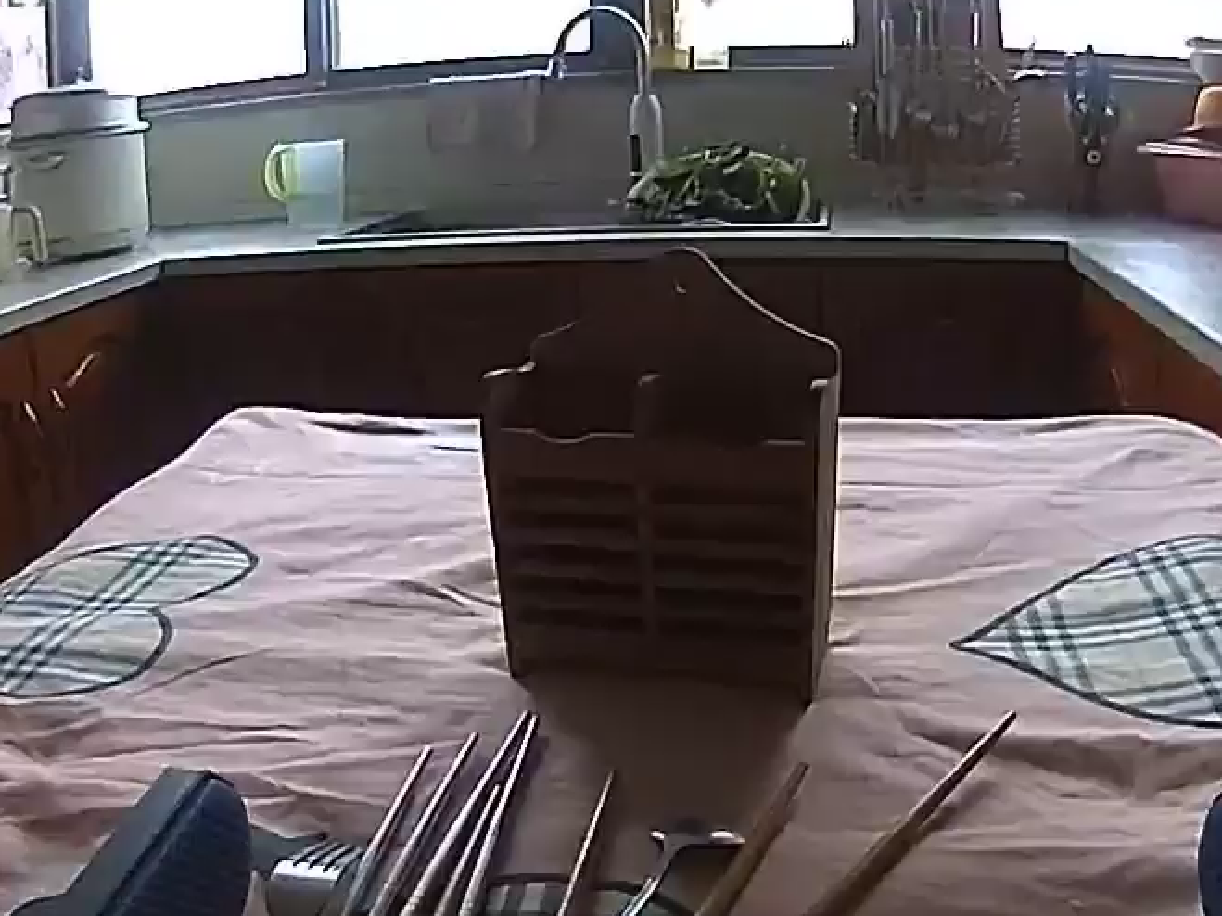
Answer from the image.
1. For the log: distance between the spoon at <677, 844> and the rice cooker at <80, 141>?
about 183.2 cm
